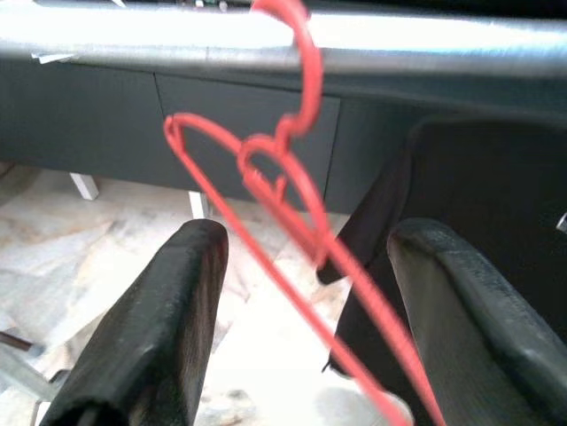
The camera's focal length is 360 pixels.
Query: Quick one: depth of pixel x=30, y=351?
Result: About 86.3 cm.
Query: Need depth of pixel x=145, y=232 from the camera.
Result: About 111.0 cm.
Query: If you measured straight from pixel x=124, y=160 to pixel x=283, y=327 with a ruler, what would you get?
Result: About 57.9 cm.
Query: Could you check which is nearer to the camera, pixel x=120, y=43 or pixel x=283, y=327?
Result: Pixel x=120, y=43.
Query: What's the z-distance of pixel x=124, y=160 from the camera?
Result: About 89.0 cm.
Query: How long would a straight line from pixel x=451, y=40 to pixel x=136, y=45 be?
Result: About 12.1 cm.
